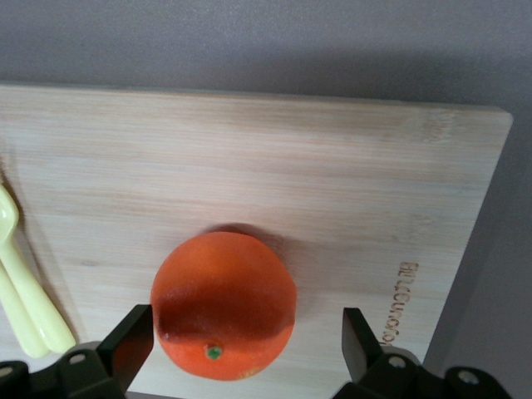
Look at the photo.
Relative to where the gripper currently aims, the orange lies 9mm to the left and 24mm up.
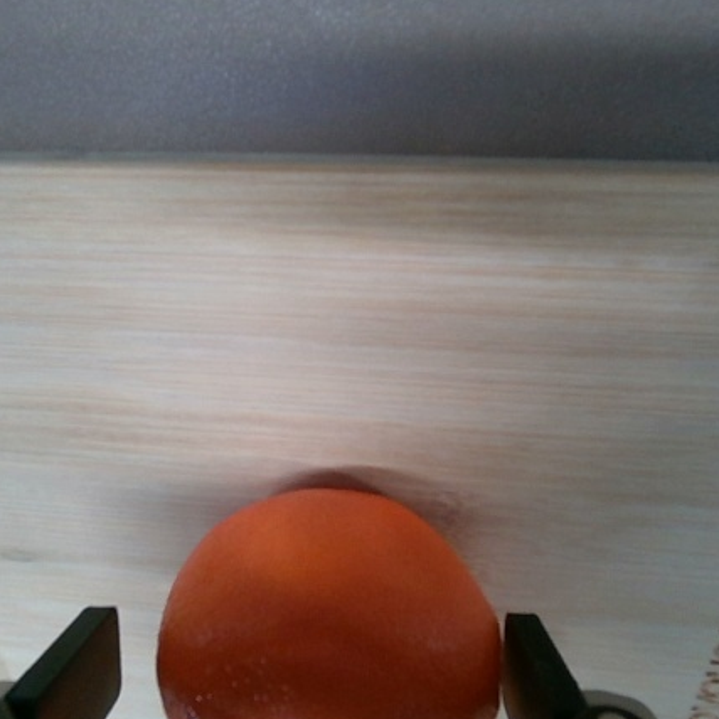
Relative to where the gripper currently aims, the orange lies 6mm to the right and 21mm up.
